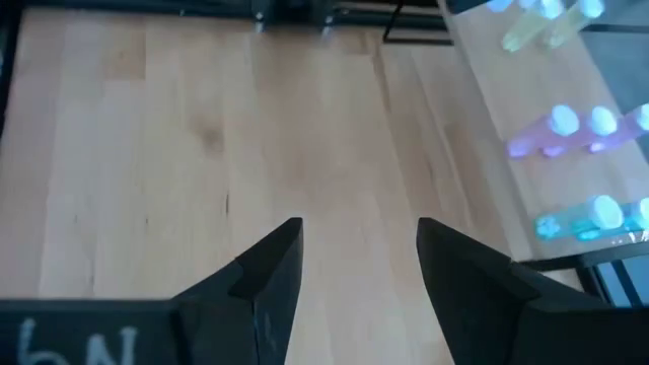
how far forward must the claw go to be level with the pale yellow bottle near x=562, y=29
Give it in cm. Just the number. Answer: 33.3
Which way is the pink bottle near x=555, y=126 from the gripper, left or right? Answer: right
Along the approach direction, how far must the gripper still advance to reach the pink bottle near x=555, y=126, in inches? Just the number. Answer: 7.3
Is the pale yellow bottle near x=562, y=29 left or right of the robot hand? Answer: right
